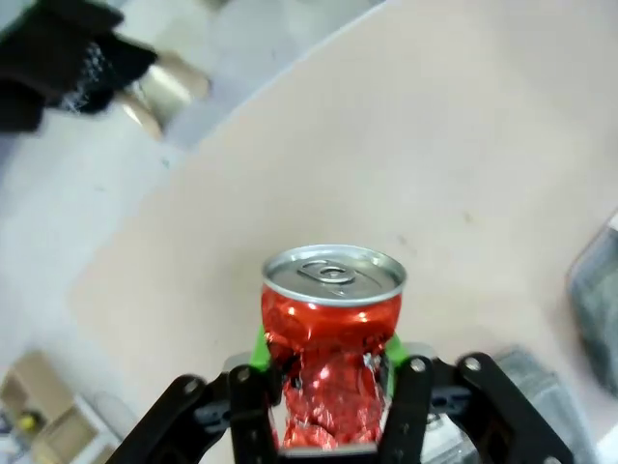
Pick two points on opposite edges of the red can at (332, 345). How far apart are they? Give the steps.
True size ~ 3.9 cm
Edges: (269, 343), (382, 347)
Size in the image = sqrt((382 - 269)**2 + (347 - 343)**2) = 113 px
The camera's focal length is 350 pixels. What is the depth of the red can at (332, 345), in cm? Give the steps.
Distance from the camera = focal length * true size / size in the image = 350 * 3.9 / 113 = 12.1 cm
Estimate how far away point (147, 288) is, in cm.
29.3
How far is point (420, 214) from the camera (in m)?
0.270
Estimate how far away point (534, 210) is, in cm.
26.3
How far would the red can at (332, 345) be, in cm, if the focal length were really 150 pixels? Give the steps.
Distance from the camera = focal length * true size / size in the image = 150 * 3.9 / 113 = 5.2 cm
